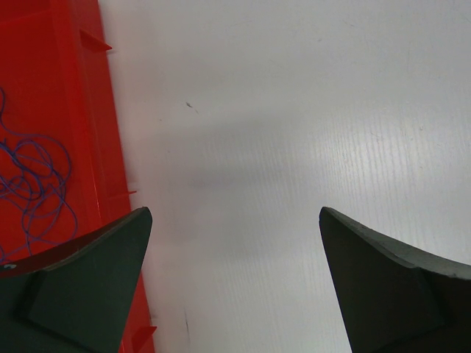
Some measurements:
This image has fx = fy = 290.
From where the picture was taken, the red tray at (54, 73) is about 0.31 meters away.
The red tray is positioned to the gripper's left.
